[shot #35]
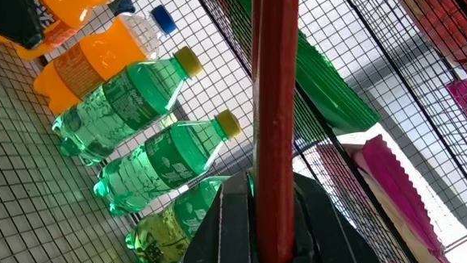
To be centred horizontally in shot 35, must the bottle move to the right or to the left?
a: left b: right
b: right
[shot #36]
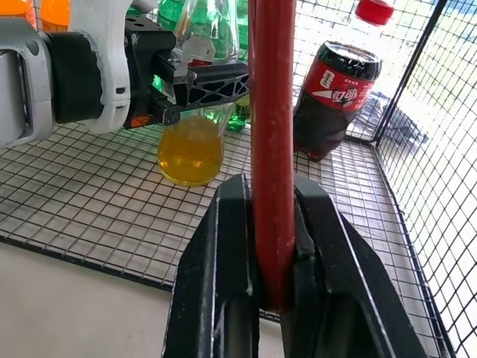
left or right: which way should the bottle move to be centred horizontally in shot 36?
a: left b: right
a: left
